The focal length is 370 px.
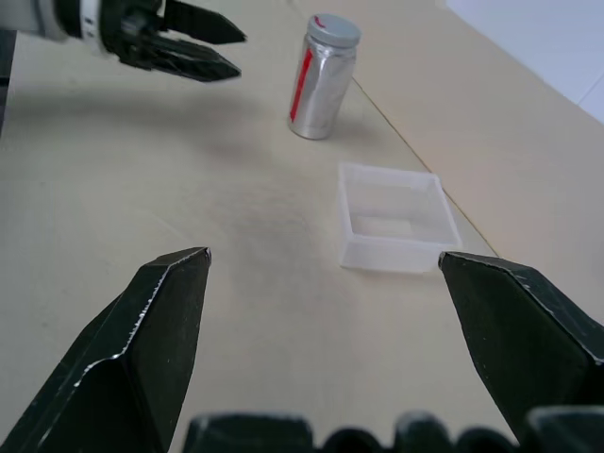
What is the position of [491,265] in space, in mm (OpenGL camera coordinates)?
(42, -8, -80)

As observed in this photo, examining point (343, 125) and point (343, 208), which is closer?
point (343, 208)

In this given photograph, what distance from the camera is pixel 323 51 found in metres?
0.320

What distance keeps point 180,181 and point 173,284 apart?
0.257 meters

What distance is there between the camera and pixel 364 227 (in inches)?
12.72

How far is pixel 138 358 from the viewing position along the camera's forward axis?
2.37 inches

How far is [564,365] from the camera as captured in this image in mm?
60

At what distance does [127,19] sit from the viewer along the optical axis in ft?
0.920

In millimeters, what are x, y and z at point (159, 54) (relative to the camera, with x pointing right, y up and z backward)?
(-107, 134, -287)

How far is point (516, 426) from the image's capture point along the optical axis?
0.233ft

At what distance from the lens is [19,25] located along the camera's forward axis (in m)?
0.289

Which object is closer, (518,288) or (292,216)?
(518,288)

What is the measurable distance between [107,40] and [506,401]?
0.337 metres

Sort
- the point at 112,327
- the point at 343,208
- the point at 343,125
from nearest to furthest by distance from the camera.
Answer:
the point at 112,327
the point at 343,208
the point at 343,125

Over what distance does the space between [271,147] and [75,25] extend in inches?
7.31

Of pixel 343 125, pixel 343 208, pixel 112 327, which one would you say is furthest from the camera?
pixel 343 125

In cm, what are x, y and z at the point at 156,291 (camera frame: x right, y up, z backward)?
(-2.6, -1.2, -6.9)

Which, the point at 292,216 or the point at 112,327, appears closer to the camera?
the point at 112,327

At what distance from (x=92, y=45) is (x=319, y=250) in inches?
9.70

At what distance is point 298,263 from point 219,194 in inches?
3.61

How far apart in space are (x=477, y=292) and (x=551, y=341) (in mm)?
23

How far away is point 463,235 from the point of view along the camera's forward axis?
0.344 meters

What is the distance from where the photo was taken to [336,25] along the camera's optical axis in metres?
0.325
